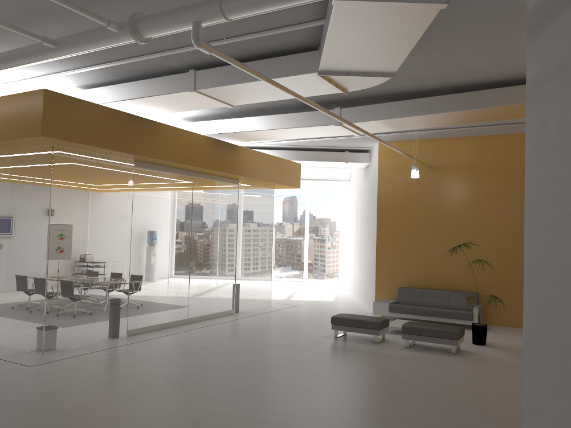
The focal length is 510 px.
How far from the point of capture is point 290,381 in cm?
683

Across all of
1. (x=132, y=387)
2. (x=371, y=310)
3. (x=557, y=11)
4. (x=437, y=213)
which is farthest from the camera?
(x=371, y=310)

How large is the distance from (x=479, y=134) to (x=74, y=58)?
8938 millimetres

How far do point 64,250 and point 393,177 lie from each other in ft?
27.1

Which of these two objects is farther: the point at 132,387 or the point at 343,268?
the point at 343,268

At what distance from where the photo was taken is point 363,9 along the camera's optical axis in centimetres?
474

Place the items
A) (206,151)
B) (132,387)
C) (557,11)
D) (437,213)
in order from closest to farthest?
(557,11) < (132,387) < (206,151) < (437,213)

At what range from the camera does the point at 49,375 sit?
675 cm

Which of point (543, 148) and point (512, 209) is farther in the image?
point (512, 209)

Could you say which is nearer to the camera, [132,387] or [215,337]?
[132,387]

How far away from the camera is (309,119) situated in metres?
9.53

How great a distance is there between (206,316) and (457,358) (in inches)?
217

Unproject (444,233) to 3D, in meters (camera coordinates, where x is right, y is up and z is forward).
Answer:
(3.93, -0.48, 12.47)

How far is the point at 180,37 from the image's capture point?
656 centimetres

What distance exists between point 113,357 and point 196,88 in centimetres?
432

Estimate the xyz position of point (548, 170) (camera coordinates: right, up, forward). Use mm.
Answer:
(2502, 415, 4814)

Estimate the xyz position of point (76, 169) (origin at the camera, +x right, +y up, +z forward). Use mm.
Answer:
(-3460, 739, 8343)

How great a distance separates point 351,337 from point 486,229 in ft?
14.9

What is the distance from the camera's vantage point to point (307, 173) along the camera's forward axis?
2062 centimetres

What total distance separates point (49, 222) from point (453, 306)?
878cm

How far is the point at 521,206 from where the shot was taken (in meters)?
11.6

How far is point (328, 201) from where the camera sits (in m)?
21.4

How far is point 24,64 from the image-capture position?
6.16 metres
